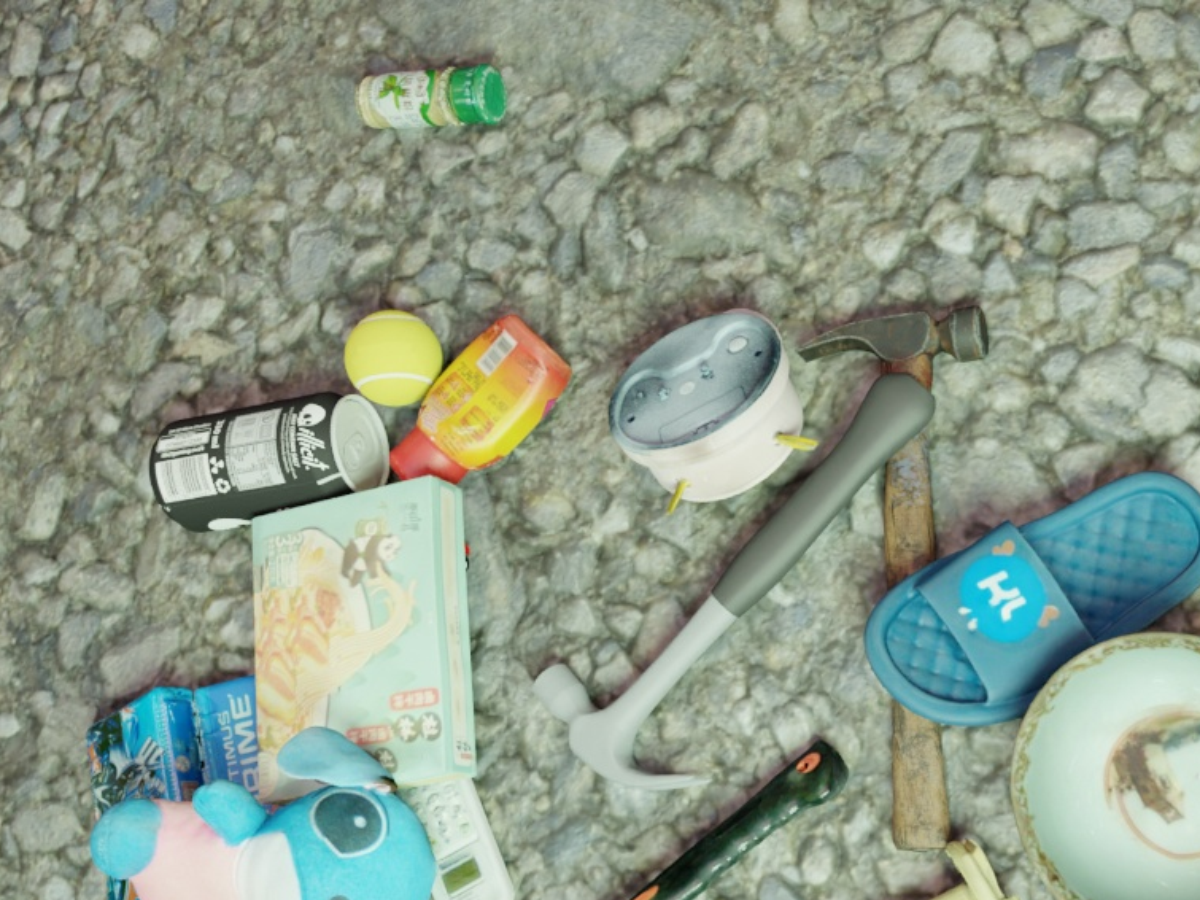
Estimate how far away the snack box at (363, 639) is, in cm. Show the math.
Edges: (400, 481), (400, 787)
Physical size ≈ 19.8 cm
Size in pixels = 787 − 481 = 306 px
Focal length ≈ 1460 px
Depth = focal length × physical size / size in pixels = 1460 × 19.8 / 306 = 94.5 cm
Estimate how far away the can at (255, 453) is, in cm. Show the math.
Edges: (150, 483), (387, 436)
Physical size ≈ 16.6 cm
Size in pixels = √((387 − 150)² + (483 − 436)²) = 242 px
Depth = focal length × physical size / size in pixels = 1460 × 16.6 / 242 = 100.1 cm
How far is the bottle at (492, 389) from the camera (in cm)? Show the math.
Edges: (397, 479), (540, 337)
Physical size ≈ 13.6 cm
Size in pixels = √((540 − 397)² + (479 − 337)²) = 202 px
Depth = focal length × physical size / size in pixels = 1460 × 13.6 / 202 = 98.3 cm
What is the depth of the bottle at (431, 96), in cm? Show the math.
Edges: (355, 101), (505, 92)
Physical size ≈ 10.9 cm
Size in pixels = √((505 − 355)² + (101 − 92)²) = 150 px
Depth = focal length × physical size / size in pixels = 1460 × 10.9 / 150 = 106.1 cm
